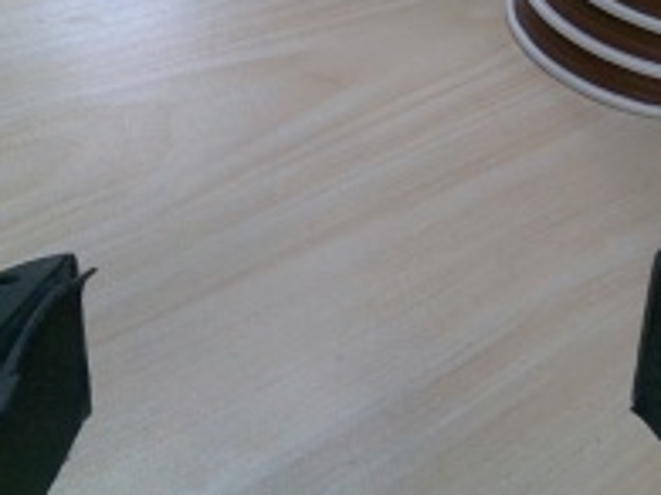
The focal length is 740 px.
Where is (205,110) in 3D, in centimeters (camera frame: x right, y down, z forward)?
(-3.6, -3.9, 20.9)

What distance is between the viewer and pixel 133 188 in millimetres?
187

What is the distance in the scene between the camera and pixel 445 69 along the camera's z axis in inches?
9.40

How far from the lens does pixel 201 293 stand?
0.17 meters

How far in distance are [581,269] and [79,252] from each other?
12.6 cm

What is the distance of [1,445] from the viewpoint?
7.0cm

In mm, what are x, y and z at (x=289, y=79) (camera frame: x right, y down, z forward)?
(-13, -51, 224)

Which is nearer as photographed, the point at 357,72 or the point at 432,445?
the point at 432,445

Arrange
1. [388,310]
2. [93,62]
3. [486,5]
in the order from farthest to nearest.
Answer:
1. [486,5]
2. [93,62]
3. [388,310]

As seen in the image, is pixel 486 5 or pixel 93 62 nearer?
pixel 93 62

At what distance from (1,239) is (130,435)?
0.199 ft

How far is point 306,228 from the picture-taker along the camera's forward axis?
187mm

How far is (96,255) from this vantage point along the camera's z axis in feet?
0.56

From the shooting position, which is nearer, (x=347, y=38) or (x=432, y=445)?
(x=432, y=445)

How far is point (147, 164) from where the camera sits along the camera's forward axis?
193 millimetres

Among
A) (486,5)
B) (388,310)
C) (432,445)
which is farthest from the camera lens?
(486,5)

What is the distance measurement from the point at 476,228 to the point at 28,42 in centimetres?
14.3

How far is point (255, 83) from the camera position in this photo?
0.22 m

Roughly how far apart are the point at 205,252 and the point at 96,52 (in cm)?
8.3

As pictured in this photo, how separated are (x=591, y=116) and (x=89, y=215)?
0.15 metres

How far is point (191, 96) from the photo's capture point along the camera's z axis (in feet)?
0.70

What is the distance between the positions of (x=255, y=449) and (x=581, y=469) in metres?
0.07

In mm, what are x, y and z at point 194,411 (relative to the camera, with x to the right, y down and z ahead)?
(-28, 34, 151)
